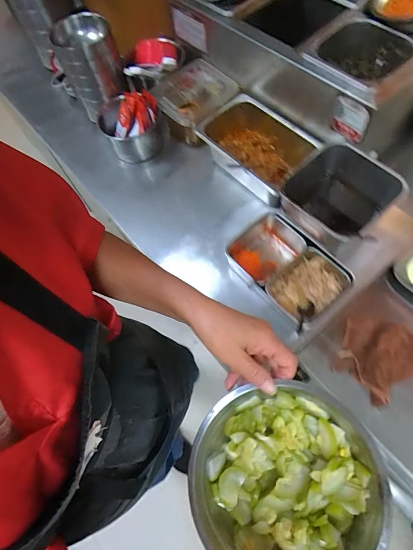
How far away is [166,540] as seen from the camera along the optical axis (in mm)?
1180

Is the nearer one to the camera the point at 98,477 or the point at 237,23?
the point at 98,477

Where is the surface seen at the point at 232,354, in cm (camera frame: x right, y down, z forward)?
(2.7, 8.3, 34.8)

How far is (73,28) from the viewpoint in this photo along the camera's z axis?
769 millimetres

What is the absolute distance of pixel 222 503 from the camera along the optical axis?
352mm

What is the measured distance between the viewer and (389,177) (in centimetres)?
61.6

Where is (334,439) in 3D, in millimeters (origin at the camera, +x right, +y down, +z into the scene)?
(133, 171, 348)

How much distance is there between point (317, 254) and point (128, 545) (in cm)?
122.0

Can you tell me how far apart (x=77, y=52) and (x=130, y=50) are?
17.1 cm

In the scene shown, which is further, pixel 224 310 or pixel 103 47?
pixel 103 47

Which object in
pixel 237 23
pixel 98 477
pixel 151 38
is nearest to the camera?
pixel 98 477

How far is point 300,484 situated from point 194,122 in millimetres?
719

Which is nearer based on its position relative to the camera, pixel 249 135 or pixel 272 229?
pixel 272 229

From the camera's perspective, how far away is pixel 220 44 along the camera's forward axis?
29.55 inches

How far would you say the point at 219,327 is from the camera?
0.351 meters

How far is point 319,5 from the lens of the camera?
72.9cm

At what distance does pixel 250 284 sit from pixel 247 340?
0.308 metres

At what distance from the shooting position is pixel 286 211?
661 millimetres

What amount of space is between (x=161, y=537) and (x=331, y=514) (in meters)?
1.135

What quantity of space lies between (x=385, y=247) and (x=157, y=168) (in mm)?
582

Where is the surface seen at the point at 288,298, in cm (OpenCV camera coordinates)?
(16.0, 4.5, 65.2)

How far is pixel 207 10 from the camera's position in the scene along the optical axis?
0.740 m

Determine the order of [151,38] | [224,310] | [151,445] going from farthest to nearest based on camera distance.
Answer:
[151,38] → [151,445] → [224,310]
